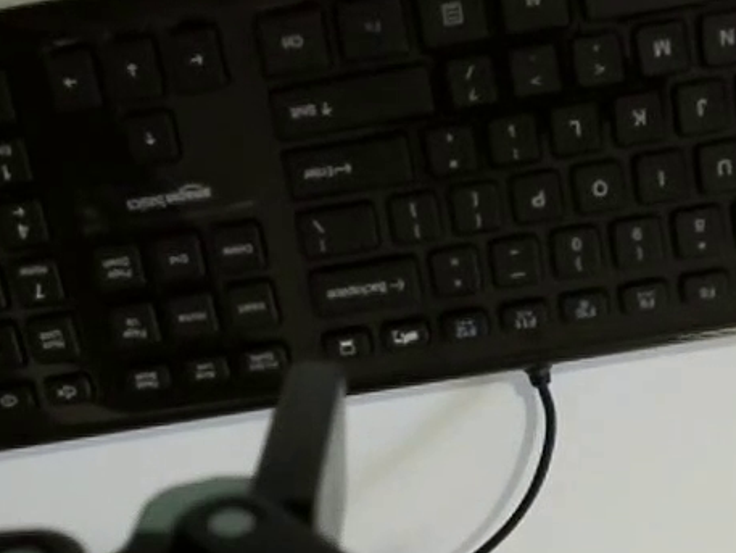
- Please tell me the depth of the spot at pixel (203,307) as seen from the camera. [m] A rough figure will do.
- about 0.37 metres
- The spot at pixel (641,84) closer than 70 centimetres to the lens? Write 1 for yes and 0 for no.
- 1
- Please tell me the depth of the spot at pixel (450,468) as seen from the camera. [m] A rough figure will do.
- about 0.41 metres
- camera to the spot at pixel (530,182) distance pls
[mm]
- about 355 millimetres
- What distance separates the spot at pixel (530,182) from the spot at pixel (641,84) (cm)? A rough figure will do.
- about 4 centimetres
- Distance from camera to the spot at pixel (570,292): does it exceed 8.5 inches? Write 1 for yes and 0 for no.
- 1
